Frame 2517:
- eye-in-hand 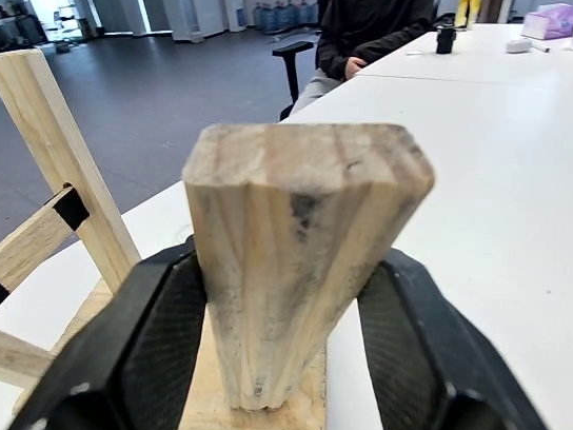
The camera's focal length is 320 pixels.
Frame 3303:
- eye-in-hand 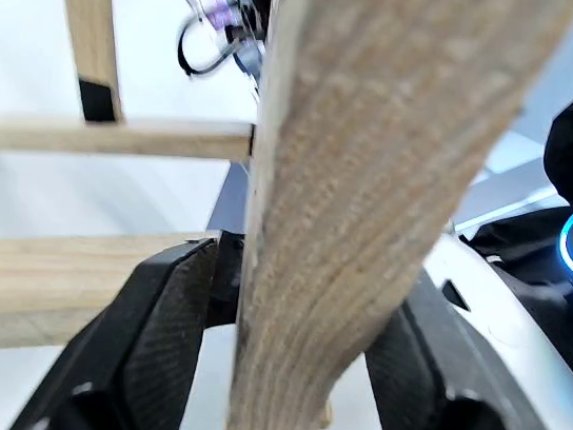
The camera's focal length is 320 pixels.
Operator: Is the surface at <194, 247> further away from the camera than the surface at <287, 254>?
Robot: Yes
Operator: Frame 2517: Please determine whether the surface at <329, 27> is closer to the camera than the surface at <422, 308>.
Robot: No
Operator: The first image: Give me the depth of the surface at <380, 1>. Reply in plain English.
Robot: 122.8 cm, roughly.
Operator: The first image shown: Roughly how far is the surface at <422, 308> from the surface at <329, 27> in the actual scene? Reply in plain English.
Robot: About 154.8 cm.
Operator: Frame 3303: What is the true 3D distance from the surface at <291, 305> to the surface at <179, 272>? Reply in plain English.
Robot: I'd say 2.8 cm.
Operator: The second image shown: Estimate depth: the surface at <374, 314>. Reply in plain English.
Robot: Around 6.0 cm.
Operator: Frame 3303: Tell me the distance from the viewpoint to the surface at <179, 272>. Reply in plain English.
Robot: Roughly 7.2 cm.
